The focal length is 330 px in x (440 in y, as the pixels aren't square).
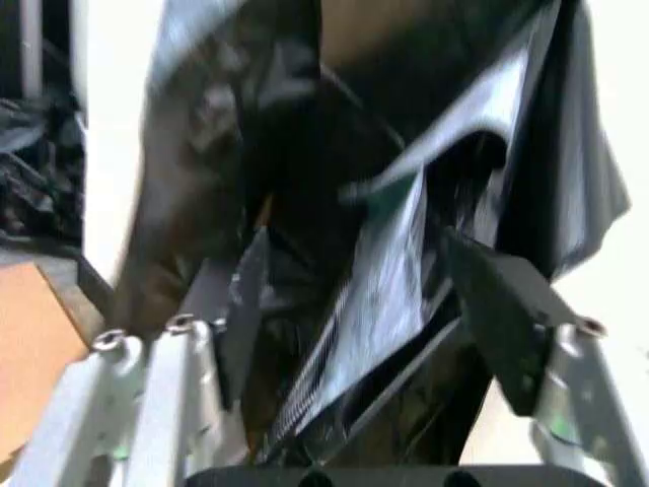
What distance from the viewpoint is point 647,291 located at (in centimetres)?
23.8

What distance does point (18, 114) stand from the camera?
813mm

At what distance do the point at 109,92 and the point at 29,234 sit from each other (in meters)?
0.339

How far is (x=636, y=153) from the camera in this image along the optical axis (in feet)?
0.758

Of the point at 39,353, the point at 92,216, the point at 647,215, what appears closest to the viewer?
the point at 647,215

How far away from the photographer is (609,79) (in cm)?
23.3

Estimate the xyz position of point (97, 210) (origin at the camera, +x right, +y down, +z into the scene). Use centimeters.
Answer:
(-42.4, -4.8, 62.1)

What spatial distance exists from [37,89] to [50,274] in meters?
0.456

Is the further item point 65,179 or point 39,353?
point 65,179

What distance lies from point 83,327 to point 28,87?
1.919 ft

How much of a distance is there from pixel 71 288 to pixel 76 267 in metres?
0.056

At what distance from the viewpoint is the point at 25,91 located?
0.850 metres

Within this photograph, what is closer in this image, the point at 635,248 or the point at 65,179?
the point at 635,248

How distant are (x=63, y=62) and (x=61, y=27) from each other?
0.066 meters

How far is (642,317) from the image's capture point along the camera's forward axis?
0.792ft

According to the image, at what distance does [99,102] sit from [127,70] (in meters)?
0.094

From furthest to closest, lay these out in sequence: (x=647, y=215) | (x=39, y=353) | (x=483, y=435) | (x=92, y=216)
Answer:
1. (x=92, y=216)
2. (x=39, y=353)
3. (x=483, y=435)
4. (x=647, y=215)

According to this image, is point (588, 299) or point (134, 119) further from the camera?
point (134, 119)

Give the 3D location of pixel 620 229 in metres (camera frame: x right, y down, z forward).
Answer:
(0.223, -0.008, 0.243)

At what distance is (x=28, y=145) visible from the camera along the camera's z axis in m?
0.819

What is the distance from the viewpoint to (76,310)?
0.631 m

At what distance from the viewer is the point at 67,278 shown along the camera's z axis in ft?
2.209

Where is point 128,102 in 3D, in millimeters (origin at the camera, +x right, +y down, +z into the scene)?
(-310, -170, 526)
